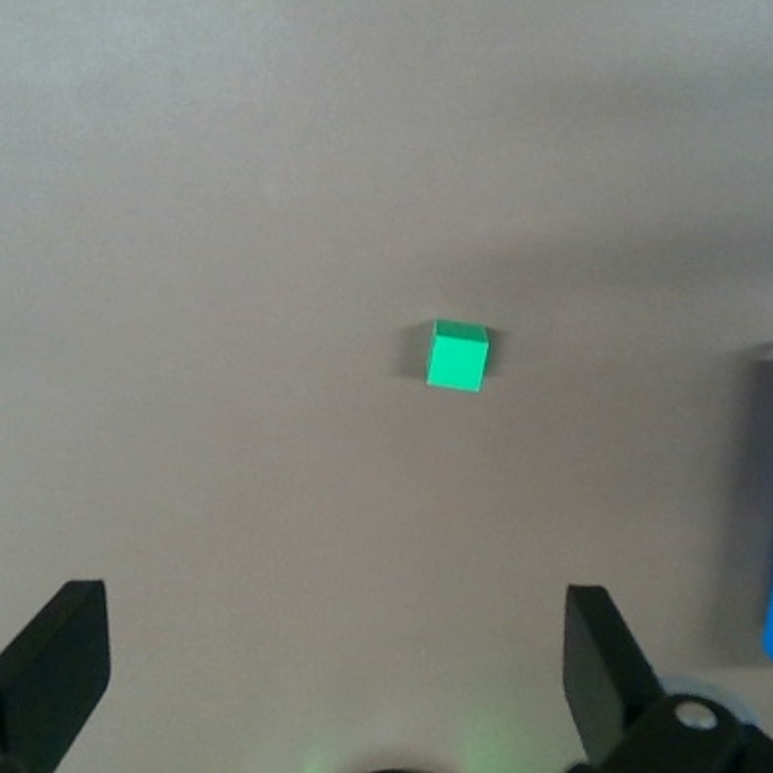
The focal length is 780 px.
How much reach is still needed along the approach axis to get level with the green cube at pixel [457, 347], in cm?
35.2 centimetres
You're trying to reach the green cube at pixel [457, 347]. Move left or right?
right
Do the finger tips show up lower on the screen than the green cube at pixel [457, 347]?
yes
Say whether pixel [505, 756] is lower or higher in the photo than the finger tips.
lower
